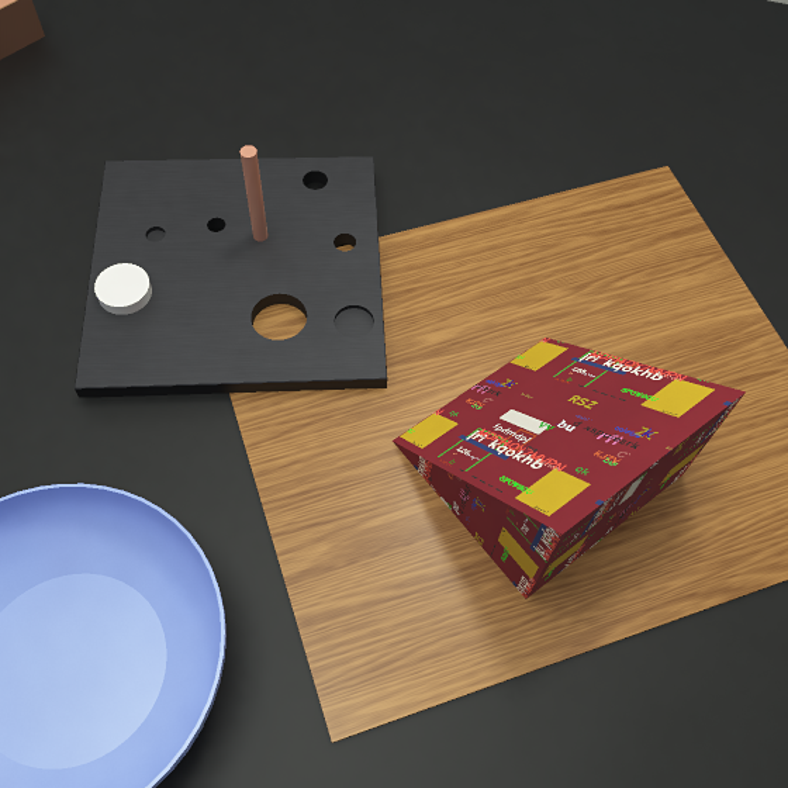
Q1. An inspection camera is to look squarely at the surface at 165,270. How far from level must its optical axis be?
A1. around 90 degrees

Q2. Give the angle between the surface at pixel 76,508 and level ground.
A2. around 60 degrees

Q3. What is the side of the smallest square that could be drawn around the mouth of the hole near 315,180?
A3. around 0.6 inches

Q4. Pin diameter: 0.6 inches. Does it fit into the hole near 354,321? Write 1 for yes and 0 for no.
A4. 1

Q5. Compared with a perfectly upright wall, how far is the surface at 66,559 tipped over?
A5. around 64 degrees

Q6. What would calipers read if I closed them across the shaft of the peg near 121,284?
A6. around 1.2 inches

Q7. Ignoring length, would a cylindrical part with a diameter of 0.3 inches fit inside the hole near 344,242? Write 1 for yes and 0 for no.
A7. 1

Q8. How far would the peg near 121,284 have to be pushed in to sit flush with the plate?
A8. around 0.3 inches

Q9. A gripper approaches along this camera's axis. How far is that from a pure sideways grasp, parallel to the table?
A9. around 60 degrees

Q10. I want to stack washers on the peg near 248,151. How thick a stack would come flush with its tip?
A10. around 2.7 inches

